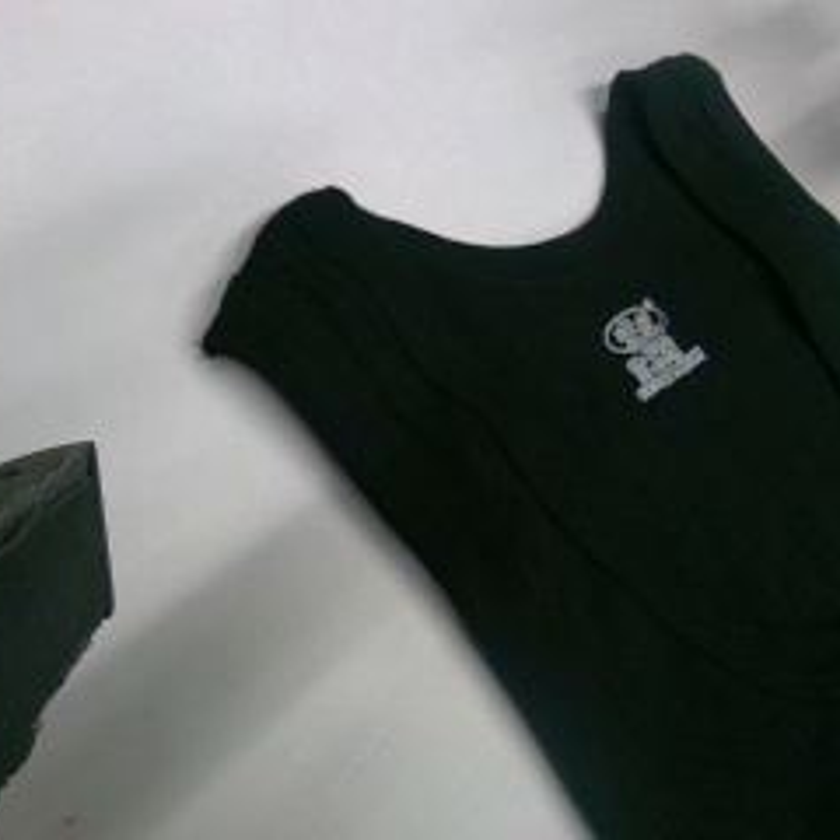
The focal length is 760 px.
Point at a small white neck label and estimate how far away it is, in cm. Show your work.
Pixel: (652, 351)
Edge pixels: (628, 310), (674, 380)
Apparent span = sqrt((674 - 628)**2 + (380 - 310)**2) = 84 px
Actual span ~ 2.3 cm
Depth = focal length * actual span / apparent span = 760 * 2.3 / 84 = 20.8 cm
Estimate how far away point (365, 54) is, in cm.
21.5
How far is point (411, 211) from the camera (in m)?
0.196
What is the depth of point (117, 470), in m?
0.143
